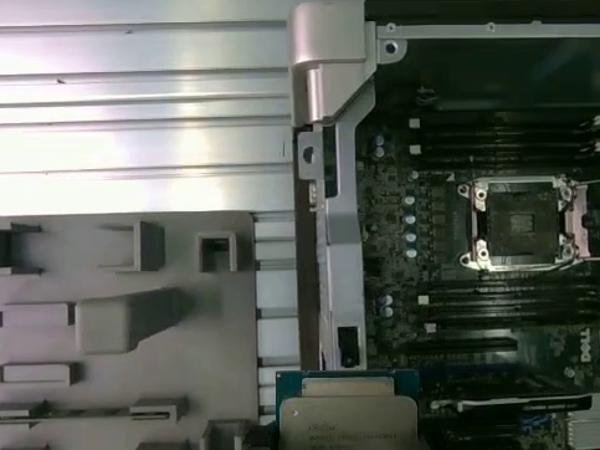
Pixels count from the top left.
The real-world distance between the point at column 390, row 184 and the point at column 83, row 438 is approximately 319 mm.
The vector from the point at column 313, row 234 to the point at column 209, row 113 has a length of 133 mm.
The distance from the camera to the point at column 209, row 113 is 414 mm.
The distance between the lens and the point at column 390, row 184 is 392 mm.
Of the point at column 345, row 92 and the point at column 128, row 185, the more remote from the camera is the point at column 128, row 185.
As the crow flies, the point at column 55, row 392 to the point at column 128, row 185 is 175 mm.
